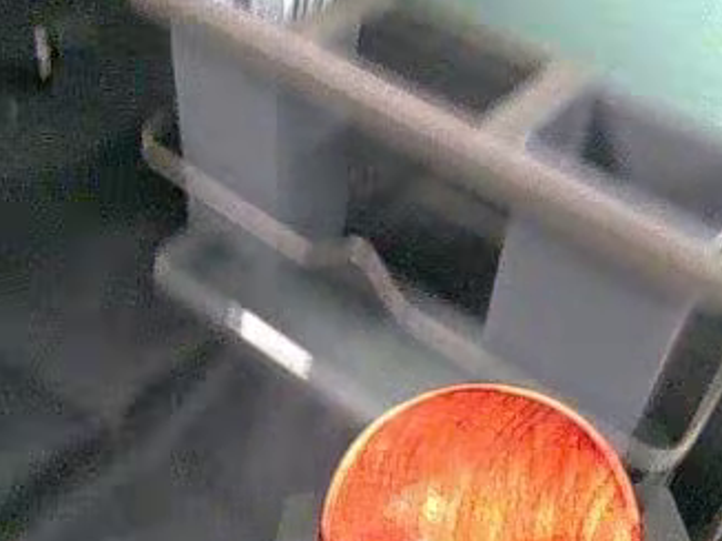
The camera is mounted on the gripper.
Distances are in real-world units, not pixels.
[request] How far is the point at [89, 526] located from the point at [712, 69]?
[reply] 0.691 meters
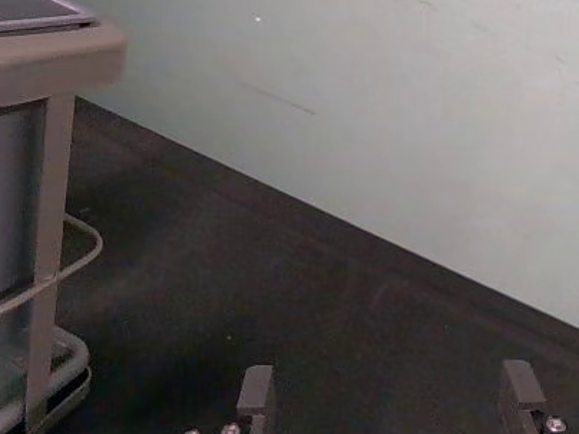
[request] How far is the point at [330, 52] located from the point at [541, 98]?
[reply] 0.260 meters
